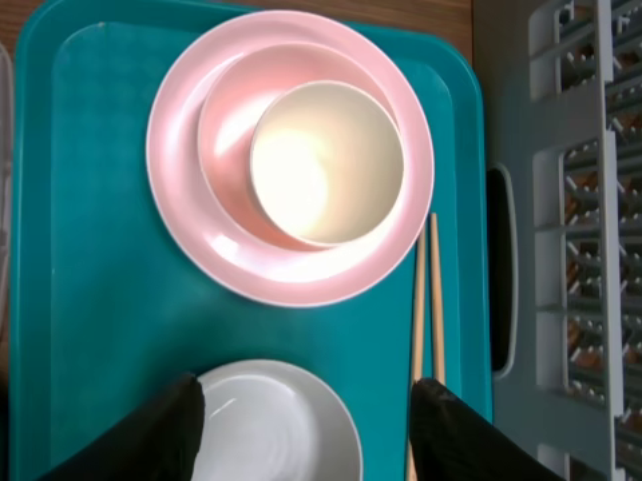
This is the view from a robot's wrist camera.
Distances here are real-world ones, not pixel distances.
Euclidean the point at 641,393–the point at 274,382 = 29.9 cm
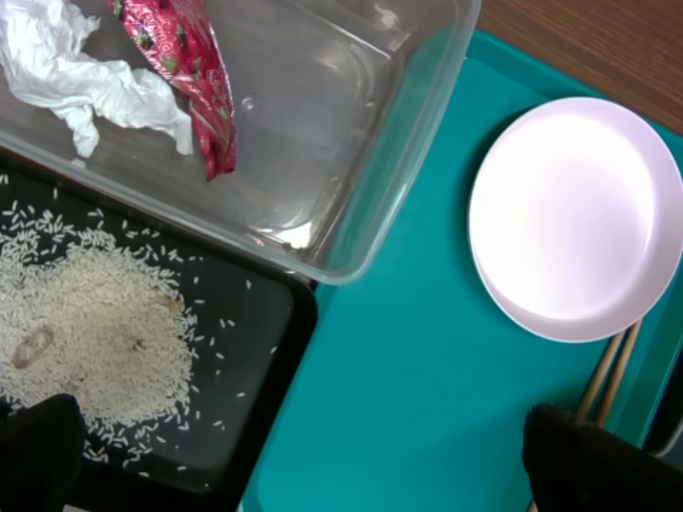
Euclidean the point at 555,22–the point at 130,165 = 34.6 cm
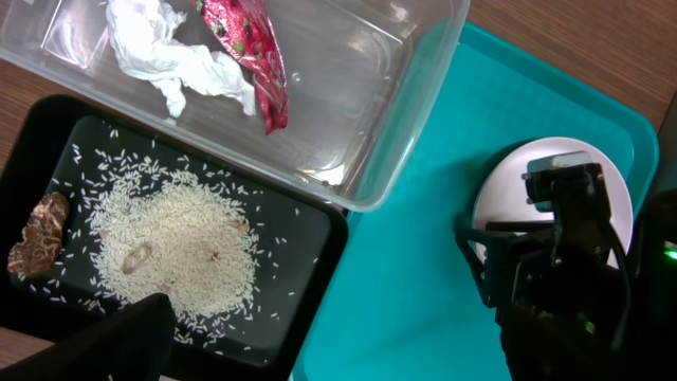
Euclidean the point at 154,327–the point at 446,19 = 26.1 cm
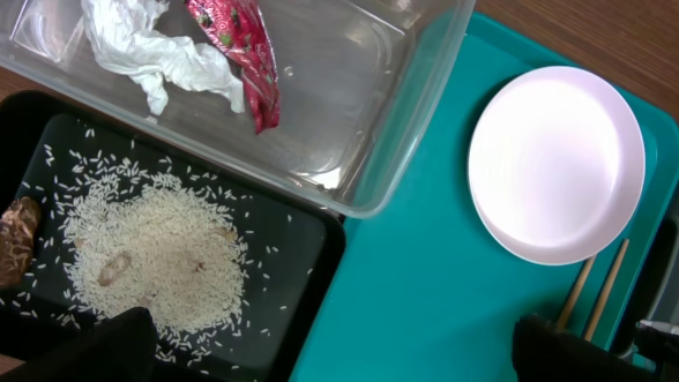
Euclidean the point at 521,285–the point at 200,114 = 34.4 cm
